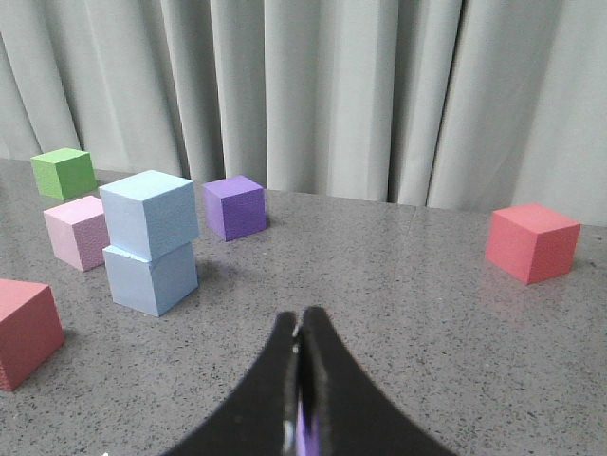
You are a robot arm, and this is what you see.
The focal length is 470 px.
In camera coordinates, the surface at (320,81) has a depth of 688 mm.
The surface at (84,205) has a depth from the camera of 550 mm.
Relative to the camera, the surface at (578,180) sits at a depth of 619 mm.
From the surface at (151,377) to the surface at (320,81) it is 475 mm.
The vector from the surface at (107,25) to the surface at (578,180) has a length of 709 mm.
